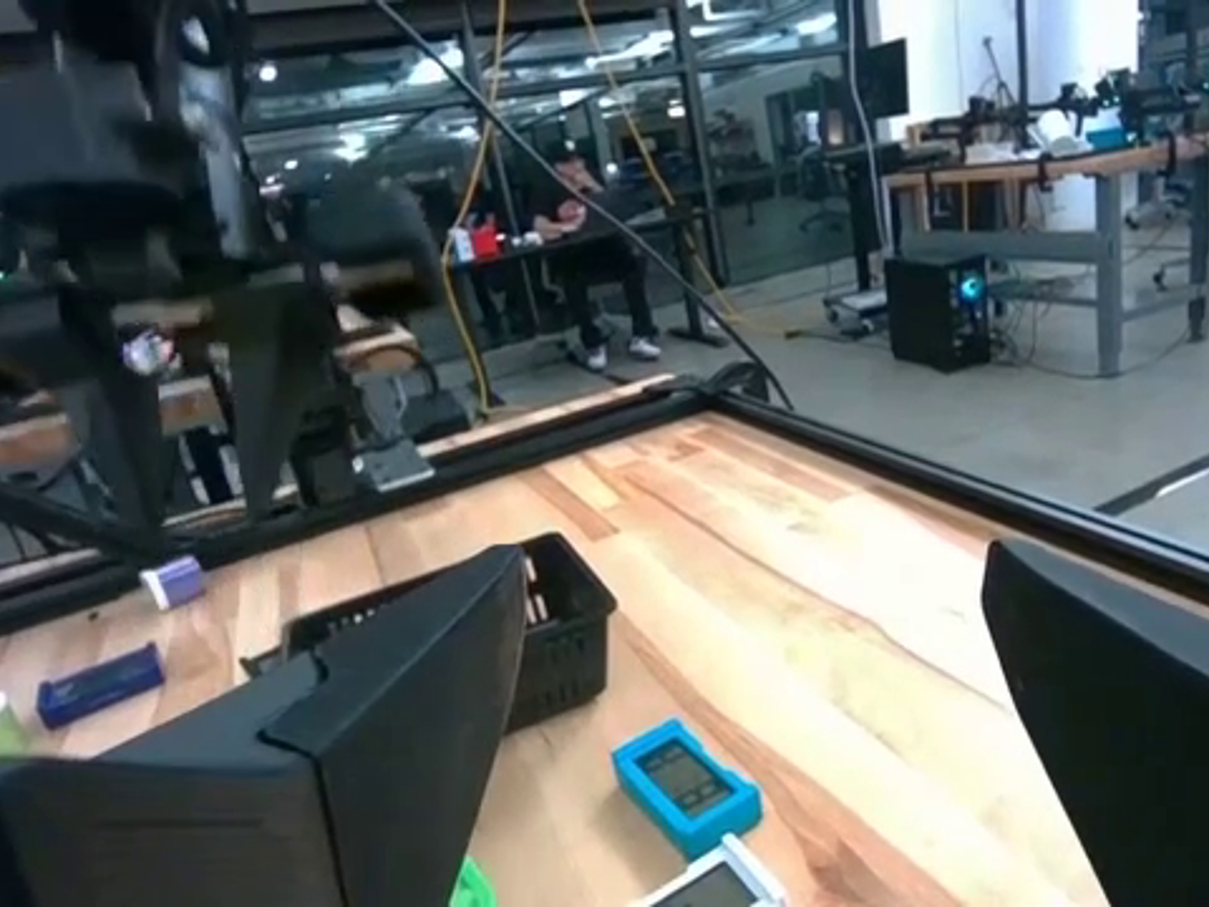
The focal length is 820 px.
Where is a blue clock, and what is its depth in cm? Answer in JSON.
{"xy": [698, 802], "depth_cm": 32.2}
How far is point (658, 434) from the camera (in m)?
0.819
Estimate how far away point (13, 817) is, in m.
0.036
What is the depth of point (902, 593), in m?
0.462
